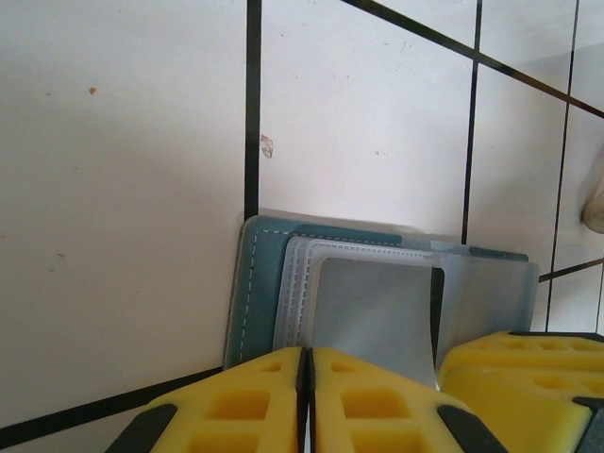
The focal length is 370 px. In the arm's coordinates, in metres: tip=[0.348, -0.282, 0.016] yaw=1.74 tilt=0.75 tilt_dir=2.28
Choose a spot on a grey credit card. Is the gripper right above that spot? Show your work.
Grey credit card: pixel (373, 311)
Where the gripper would land: (282, 350)
Offset right in the image ~ 0.027 m
Offset up in the image ~ 0.008 m
Image right, in the arm's axes = (cos(yaw), sin(yaw)) = (cos(1.74), sin(1.74)) = (-0.168, 0.986)
Image up, in the arm's axes = (-sin(yaw), cos(yaw)) = (-0.986, -0.168)
Move = offset right * image right + offset up * image up = 0.027 * (-0.168, 0.986) + 0.008 * (-0.986, -0.168) = (-0.012, 0.025) m
New position = tip + move = (0.348, -0.282) + (-0.012, 0.025) = (0.336, -0.257) m
Distance to move = sqrt((-0.012)**2 + 0.025**2) = 0.028 m
Lined up (within 0.02 m)? 0.028 >= 0.02, so no
